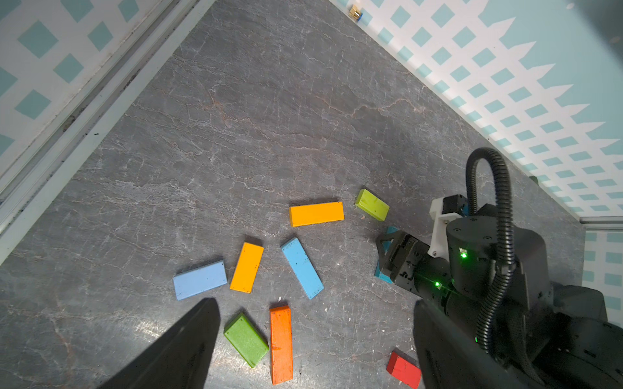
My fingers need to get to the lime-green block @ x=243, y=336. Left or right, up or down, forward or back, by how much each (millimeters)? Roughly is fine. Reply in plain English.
95 millimeters left, 210 millimeters down and 114 millimeters forward from the fingertips.
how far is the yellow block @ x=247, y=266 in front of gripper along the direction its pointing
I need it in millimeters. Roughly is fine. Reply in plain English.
About 163 millimeters along the axis.
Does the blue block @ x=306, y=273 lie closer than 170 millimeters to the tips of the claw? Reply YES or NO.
NO
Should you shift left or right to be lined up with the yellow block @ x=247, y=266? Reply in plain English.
The yellow block @ x=247, y=266? left.
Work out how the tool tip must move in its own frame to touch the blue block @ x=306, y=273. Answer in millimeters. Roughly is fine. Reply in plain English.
In the tool frame, the offset from the fingertips to the blue block @ x=306, y=273 is 12 millimeters left, 169 millimeters down and 179 millimeters forward.
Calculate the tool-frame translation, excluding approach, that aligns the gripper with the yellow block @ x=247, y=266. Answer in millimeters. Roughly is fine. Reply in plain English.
To line the gripper up with the yellow block @ x=247, y=266 in its own frame, it should move 93 millimeters left and 140 millimeters down.
